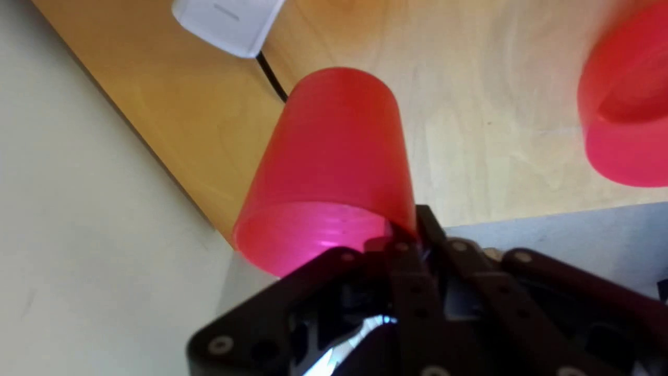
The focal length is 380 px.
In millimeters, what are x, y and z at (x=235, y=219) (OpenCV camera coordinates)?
(-99, 29, 376)

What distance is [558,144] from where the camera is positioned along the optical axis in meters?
0.287

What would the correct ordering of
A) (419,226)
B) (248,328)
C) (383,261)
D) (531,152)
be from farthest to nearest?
1. (531,152)
2. (419,226)
3. (383,261)
4. (248,328)

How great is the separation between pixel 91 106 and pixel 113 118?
1.9cm

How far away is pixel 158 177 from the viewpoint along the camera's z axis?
32.9cm

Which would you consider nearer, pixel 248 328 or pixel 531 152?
pixel 248 328

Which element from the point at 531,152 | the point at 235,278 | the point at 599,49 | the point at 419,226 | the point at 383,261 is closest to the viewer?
the point at 383,261

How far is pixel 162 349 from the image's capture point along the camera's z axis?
339 mm

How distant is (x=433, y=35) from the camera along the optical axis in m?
0.233

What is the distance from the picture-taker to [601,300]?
0.330 feet

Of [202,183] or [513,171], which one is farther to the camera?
[202,183]

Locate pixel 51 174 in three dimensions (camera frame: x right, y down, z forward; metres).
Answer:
(-0.184, -0.010, 0.248)

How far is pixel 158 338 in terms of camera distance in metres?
0.335

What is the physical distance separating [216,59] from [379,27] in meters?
0.108

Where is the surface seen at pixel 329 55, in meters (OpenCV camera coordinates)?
(-0.005, -0.087, 0.246)

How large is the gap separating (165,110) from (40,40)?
0.266 feet

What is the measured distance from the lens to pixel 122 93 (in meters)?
0.275

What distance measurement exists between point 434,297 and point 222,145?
24.9 cm

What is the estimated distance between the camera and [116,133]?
29.0 centimetres

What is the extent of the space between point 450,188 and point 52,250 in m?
0.296

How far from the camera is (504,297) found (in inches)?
3.70

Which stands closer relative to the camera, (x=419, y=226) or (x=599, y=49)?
(x=419, y=226)

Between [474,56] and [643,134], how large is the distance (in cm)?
13.4
